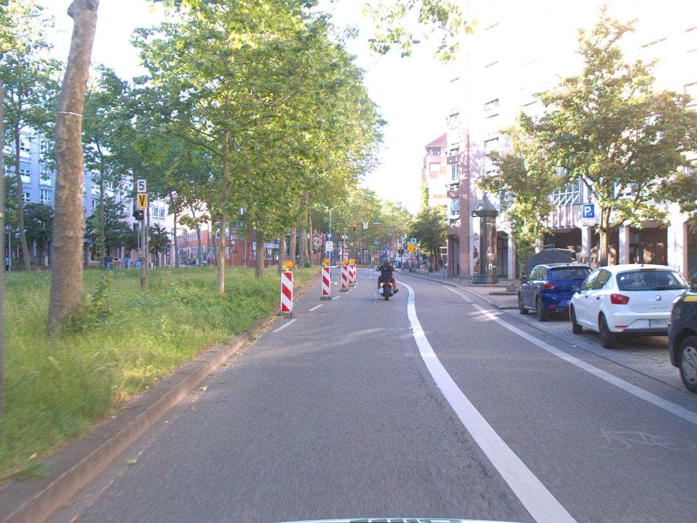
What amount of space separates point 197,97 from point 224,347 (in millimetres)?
8757

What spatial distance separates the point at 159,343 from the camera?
928cm

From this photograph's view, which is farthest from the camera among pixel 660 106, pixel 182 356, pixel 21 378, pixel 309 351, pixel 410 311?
pixel 660 106

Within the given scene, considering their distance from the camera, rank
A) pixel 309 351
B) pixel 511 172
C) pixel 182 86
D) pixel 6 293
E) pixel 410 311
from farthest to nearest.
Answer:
pixel 511 172, pixel 410 311, pixel 182 86, pixel 309 351, pixel 6 293

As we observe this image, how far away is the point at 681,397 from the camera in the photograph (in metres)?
8.15

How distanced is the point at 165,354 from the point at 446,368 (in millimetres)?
3850

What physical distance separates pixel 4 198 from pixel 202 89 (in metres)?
13.9

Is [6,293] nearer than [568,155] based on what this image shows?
Yes

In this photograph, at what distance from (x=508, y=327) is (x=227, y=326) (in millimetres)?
7239

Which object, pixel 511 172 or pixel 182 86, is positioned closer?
pixel 182 86

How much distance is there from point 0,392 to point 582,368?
7638 millimetres

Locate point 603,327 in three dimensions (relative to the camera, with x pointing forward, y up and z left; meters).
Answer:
(12.95, -1.17, -4.75)

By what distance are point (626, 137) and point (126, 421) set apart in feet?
73.8

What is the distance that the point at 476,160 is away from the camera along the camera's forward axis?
2135 inches

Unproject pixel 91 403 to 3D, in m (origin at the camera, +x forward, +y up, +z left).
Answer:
(5.94, -1.13, 2.14)

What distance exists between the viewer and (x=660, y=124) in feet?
74.1

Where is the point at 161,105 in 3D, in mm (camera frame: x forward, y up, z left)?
(18428, 3879, 4850)

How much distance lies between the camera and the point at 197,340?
1064 centimetres

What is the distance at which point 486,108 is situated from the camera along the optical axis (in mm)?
53388

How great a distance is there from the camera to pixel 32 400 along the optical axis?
575 centimetres

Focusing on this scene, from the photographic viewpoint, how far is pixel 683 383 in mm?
8967

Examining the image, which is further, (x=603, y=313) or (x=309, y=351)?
(x=603, y=313)

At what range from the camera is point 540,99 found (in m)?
23.0
